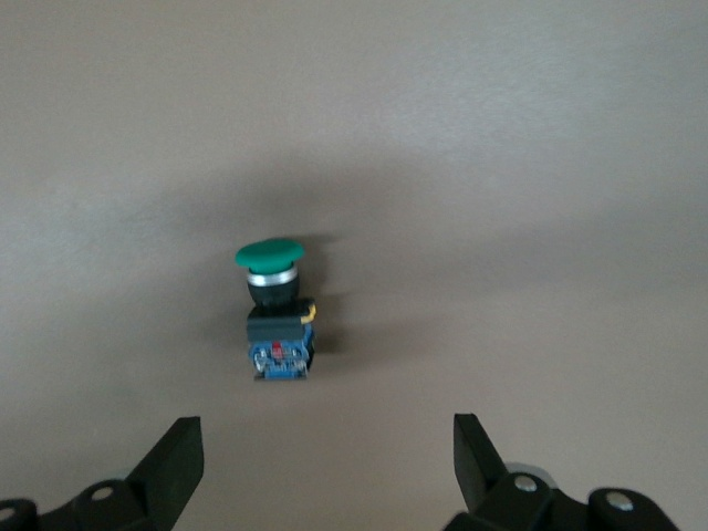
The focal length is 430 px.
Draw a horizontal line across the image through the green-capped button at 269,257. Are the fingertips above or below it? Below.
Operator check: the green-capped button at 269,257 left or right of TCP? Left.
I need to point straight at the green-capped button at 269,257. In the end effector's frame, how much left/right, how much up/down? Left: 1.6in and up: 2.2in.
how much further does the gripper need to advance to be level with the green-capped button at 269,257 Approx. 3.7in.
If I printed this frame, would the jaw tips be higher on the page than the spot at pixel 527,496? Yes.
